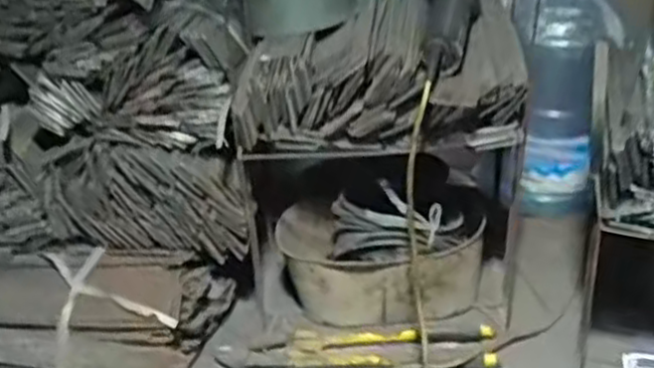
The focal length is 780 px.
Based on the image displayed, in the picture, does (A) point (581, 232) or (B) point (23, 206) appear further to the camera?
(A) point (581, 232)

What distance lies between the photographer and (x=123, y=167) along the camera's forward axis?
1110 mm

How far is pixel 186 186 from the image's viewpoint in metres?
1.109

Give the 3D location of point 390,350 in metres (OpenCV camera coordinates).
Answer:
(0.096, 0.253, 1.177)

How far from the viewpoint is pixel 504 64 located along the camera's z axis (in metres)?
1.048

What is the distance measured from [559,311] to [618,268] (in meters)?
0.165

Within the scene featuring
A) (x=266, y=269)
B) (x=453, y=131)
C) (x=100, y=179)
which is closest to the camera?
(x=453, y=131)

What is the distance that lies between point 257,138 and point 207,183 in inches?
4.99

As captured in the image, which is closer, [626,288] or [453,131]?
[453,131]

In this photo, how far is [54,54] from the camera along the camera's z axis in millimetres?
1072

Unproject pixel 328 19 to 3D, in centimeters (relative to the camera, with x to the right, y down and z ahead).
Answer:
(0.2, -24.3, 115.8)

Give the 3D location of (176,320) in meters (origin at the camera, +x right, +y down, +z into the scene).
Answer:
(-0.211, 0.192, 1.093)

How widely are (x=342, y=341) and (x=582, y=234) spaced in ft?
1.529

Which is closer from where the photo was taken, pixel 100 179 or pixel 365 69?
pixel 365 69

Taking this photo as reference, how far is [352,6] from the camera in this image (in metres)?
1.164

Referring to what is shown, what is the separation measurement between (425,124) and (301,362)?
16.87 inches

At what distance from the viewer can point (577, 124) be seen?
131.3cm

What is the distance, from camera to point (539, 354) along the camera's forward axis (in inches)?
44.69

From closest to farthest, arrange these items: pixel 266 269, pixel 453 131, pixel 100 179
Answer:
pixel 453 131 < pixel 100 179 < pixel 266 269

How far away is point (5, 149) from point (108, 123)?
160mm

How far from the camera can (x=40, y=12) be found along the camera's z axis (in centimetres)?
104.2

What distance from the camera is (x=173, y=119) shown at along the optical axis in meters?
1.100

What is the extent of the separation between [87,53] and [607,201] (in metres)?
0.703
